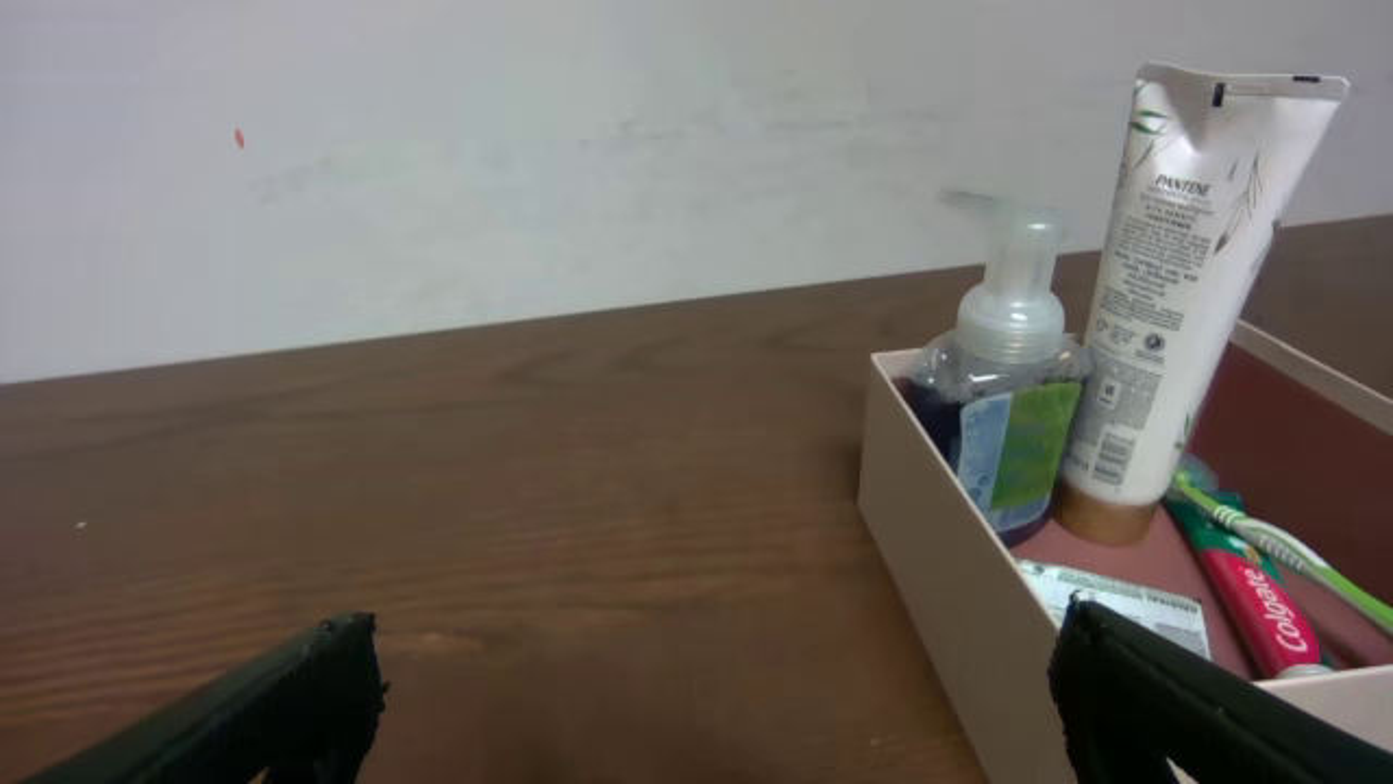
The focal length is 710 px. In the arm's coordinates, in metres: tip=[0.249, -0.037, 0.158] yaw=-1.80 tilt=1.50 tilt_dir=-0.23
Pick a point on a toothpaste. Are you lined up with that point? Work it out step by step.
Toothpaste: pixel (1276, 617)
Going straight down, the gripper lands: below the image
Error right in the image ≈ 0.225 m
Error up in the image ≈ 0.132 m
Image right, in the arm's axes = (cos(yaw), sin(yaw)) = (cos(-1.80), sin(-1.80)) = (-0.227, -0.974)
Image up, in the arm's axes = (-sin(yaw), cos(yaw)) = (0.974, -0.227)
Move = error right × image right + error up × image up = 0.225 × (-0.227, -0.974) + 0.132 × (0.974, -0.227) = (0.077, -0.249) m
Goal = tip + move = (0.249, -0.037) + (0.077, -0.249) = (0.326, -0.286) m
Length of the move = √(0.077² + (-0.249)²) = 0.261 m
Lined up (within 0.02 m)? 0.261 ≥ 0.02, so no
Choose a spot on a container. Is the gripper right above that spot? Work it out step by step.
Container: pixel (939, 554)
Going straight down, the gripper lands: below the image
Error right in the image ≈ 0.088 m
Error up in the image ≈ 0.138 m
Image right, in the arm's axes = (cos(yaw), sin(yaw)) = (cos(-1.80), sin(-1.80)) = (-0.227, -0.974)
Image up, in the arm's axes = (-sin(yaw), cos(yaw)) = (0.974, -0.227)
Move = error right × image right + error up × image up = 0.088 × (-0.227, -0.974) + 0.138 × (0.974, -0.227) = (0.114, -0.117) m
Goal = tip + move = (0.249, -0.037) + (0.114, -0.117) = (0.363, -0.154) m
Length of the move = √(0.114² + (-0.117)²) = 0.163 m
Lined up (within 0.02 m)? 0.163 ≥ 0.02, so no
